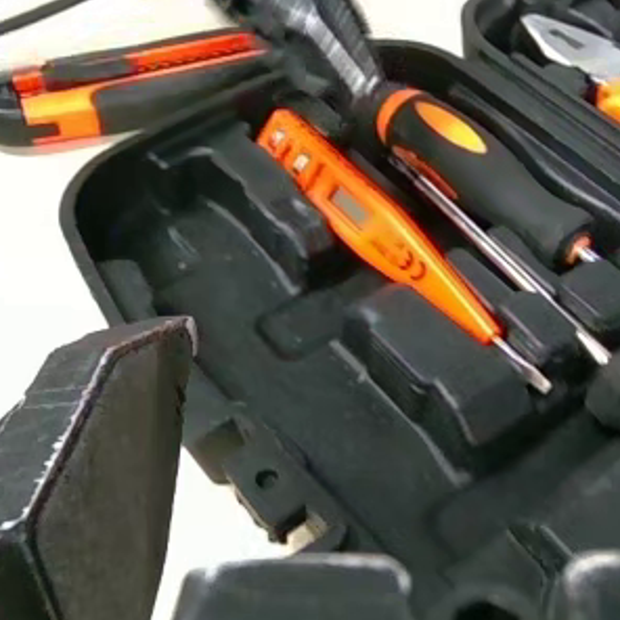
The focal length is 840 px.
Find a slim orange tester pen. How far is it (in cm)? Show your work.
Pixel: (375, 229)
Edges: (387, 276), (424, 237)
Size in pixels = √((424 − 387)² + (276 − 237)²) = 54 px
Actual size ≈ 1.5 cm
Depth = focal length × actual size ÷ size in pixels = 840 × 1.5 ÷ 54 = 23.3 cm
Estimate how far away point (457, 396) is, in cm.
19.8
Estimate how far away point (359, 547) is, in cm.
17.5
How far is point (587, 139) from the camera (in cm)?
24.7
